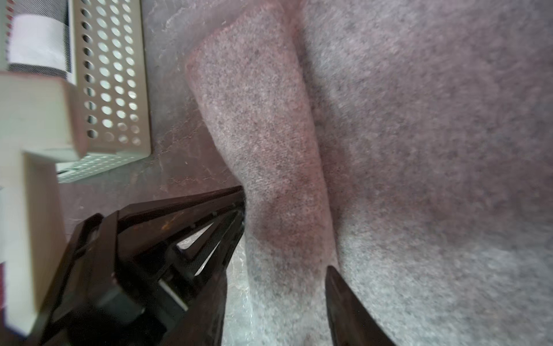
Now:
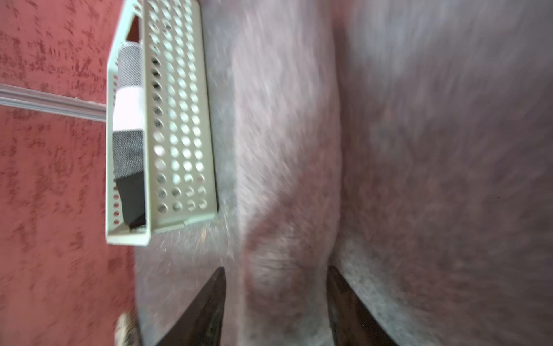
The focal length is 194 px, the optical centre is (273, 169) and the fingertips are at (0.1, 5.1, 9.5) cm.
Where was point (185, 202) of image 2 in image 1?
[118, 135]
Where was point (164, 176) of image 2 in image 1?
[93, 104]
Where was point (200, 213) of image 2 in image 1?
[133, 149]
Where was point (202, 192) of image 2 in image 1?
[135, 130]
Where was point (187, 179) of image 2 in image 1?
[119, 115]
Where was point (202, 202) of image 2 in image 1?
[135, 139]
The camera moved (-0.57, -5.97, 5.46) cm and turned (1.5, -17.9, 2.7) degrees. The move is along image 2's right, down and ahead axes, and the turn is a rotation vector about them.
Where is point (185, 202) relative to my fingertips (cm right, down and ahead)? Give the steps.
In image 1: (118, 135)
Lens distortion: small, but non-square pixels can throw off triangulation
Estimated depth ≈ 22.4 cm
Right of the camera ≈ -10.1 cm
Down from the camera ≈ 3.6 cm
Offset = (right, down, depth) - fingertips = (-10.1, 3.6, 22.4) - (0.1, 5.1, 9.5) = (-10.2, -1.5, 12.9) cm
Between the fingers? no
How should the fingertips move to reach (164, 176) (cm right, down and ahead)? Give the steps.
In image 1: (93, 104)
Lens distortion: small, but non-square pixels can throw off triangulation
Estimated depth ≈ 21.3 cm
Right of the camera ≈ -11.9 cm
Down from the camera ≈ 0.6 cm
Offset = (right, down, depth) - fingertips = (-11.9, 0.6, 21.3) - (0.1, 5.1, 9.5) = (-12.0, -4.5, 11.8) cm
Between the fingers? no
